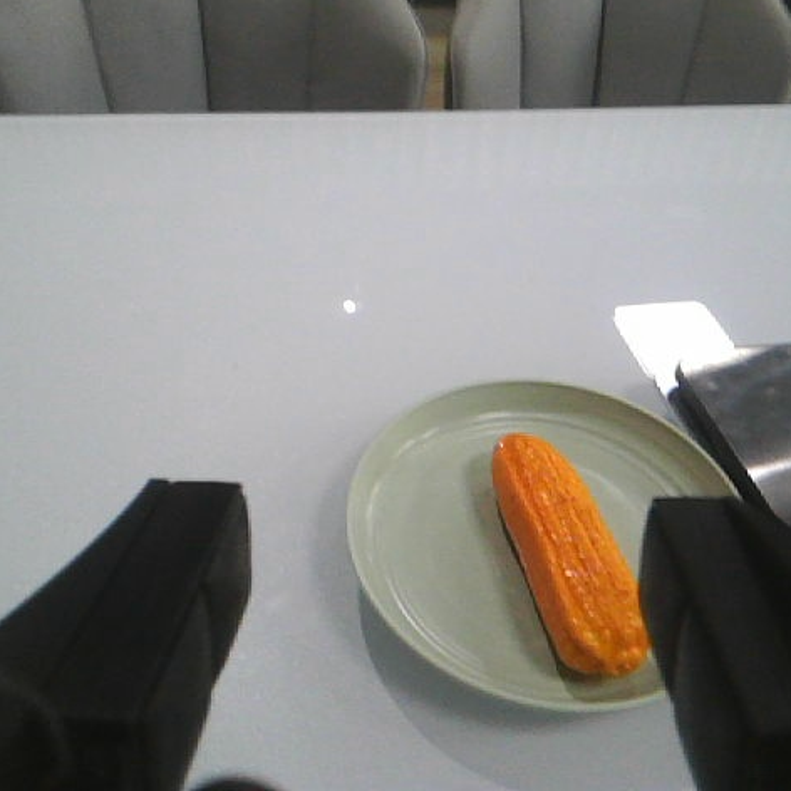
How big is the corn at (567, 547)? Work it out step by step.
Physical size ≈ 12.6 cm
Opposite edges: (523, 435), (618, 677)
Size in the image = √((618 - 523)² + (677 - 435)²) = 260 px
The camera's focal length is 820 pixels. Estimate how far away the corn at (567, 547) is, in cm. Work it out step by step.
Depth = focal length × physical size / size in the image = 820 × 12.6 / 260 = 39.7 cm
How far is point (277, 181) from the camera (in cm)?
68.5
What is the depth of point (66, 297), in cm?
54.0
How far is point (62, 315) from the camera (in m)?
0.525
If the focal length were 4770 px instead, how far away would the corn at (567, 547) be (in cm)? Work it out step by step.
Depth = focal length × physical size / size in the image = 4770 × 12.6 / 260 = 231.2 cm
